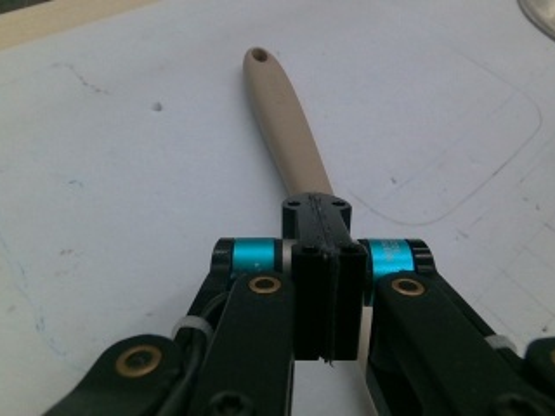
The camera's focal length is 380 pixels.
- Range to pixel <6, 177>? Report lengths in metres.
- The camera is separated from pixel <6, 177> by 0.170 m.
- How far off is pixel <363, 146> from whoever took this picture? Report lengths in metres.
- From where the picture was taken, pixel <363, 146> is about 0.197 m away.
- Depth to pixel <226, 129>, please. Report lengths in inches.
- Relative to the camera, pixel <226, 129> sits at a depth of 7.7 in.
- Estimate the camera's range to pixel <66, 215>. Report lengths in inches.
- Seen from the camera, pixel <66, 215> lies at a depth of 6.3 in.
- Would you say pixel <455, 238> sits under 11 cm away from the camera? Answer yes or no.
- no
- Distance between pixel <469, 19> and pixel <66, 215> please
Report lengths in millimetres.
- The real-world distance between pixel <469, 19> and pixel <66, 215> is approximately 297 mm.
